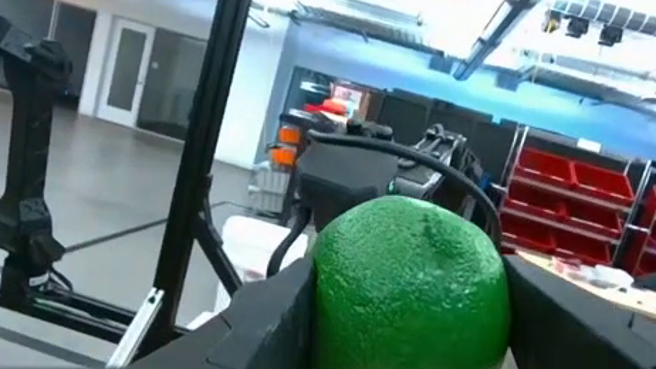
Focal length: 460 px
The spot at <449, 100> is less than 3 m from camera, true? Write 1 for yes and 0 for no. 0
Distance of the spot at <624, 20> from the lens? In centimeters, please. Approximately 370.5 cm.
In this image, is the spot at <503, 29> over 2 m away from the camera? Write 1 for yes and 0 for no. 1
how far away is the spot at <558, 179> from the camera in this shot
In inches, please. Looks like 159.5 in.
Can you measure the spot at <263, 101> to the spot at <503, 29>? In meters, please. Approximately 2.844 m.
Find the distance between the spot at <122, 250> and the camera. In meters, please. It's 3.242 m away.
